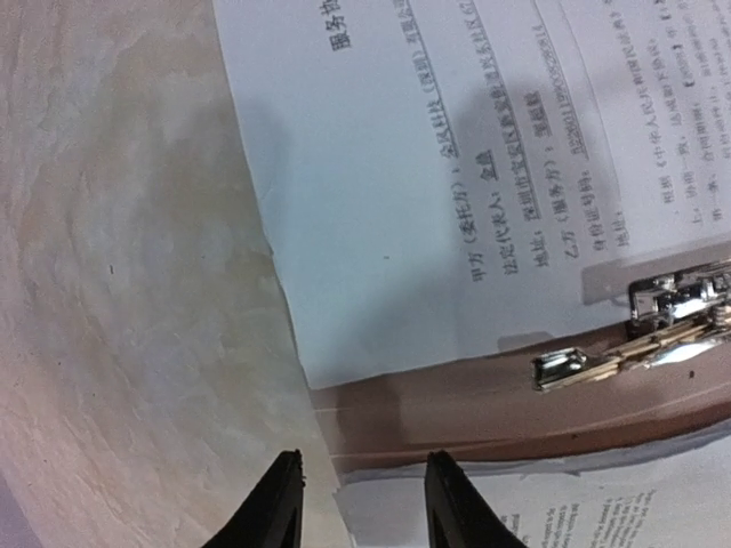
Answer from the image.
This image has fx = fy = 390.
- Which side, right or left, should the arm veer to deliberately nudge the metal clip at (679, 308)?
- right
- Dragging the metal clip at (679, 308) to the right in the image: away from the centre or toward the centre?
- away from the centre
